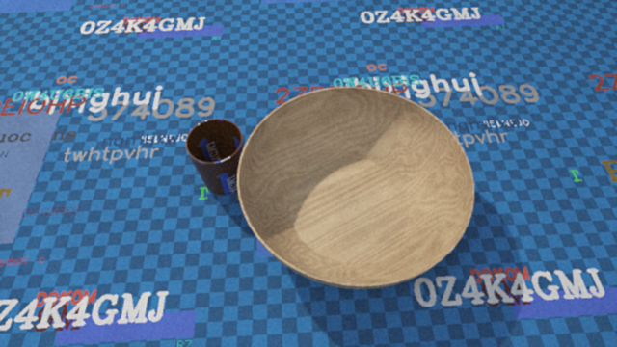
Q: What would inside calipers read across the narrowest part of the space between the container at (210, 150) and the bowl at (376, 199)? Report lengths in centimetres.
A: 0.6
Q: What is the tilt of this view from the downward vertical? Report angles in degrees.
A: 33
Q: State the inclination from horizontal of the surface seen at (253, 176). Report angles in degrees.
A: 62
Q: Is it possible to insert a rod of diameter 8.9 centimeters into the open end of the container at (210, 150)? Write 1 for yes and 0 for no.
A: 0
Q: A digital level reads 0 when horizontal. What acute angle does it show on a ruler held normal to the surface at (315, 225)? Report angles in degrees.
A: 90
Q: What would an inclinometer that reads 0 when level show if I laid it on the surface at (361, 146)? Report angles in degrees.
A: 41
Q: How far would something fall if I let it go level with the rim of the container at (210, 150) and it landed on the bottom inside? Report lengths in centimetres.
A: 5.6
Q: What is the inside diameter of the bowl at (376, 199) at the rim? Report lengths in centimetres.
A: 19.8
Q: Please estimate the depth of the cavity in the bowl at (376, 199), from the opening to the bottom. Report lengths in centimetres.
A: 6.2
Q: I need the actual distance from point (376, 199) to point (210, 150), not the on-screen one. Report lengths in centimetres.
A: 17.6
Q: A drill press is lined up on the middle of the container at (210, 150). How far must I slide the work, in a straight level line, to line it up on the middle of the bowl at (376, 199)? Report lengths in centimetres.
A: 13.2
